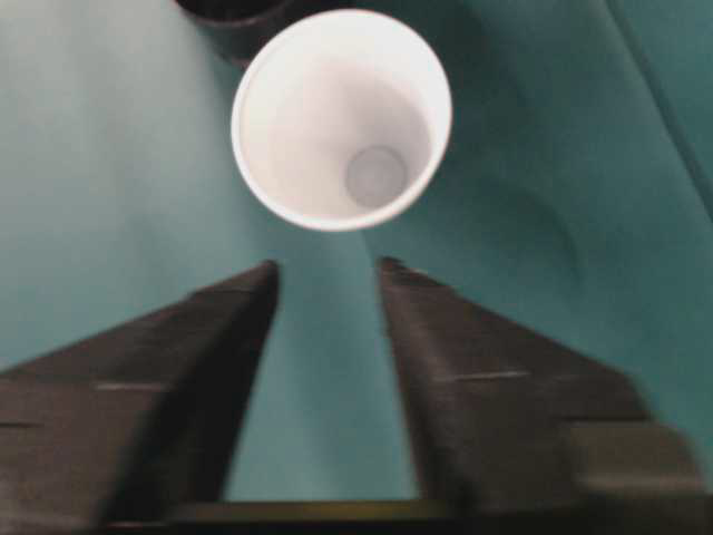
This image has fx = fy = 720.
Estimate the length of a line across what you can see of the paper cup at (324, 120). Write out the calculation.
True span ≈ 8.0 cm
Endpoints: (231, 120), (451, 120)
Span in the image = 451 − 231 = 220 px
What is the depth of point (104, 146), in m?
0.356
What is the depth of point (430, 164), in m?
0.250
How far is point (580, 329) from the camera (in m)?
0.302
